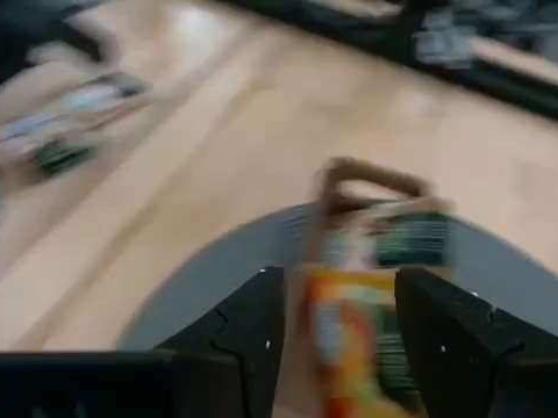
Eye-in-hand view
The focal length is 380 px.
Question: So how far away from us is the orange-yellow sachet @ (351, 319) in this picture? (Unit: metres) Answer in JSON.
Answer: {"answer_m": 0.194}

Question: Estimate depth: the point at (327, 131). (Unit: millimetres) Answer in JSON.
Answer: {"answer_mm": 386}

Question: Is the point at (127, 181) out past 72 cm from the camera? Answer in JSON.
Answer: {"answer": false}

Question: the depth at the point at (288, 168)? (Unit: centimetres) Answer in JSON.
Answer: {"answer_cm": 34.1}

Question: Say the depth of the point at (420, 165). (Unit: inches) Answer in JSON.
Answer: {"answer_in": 14.6}

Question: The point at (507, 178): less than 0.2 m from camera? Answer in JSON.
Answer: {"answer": false}

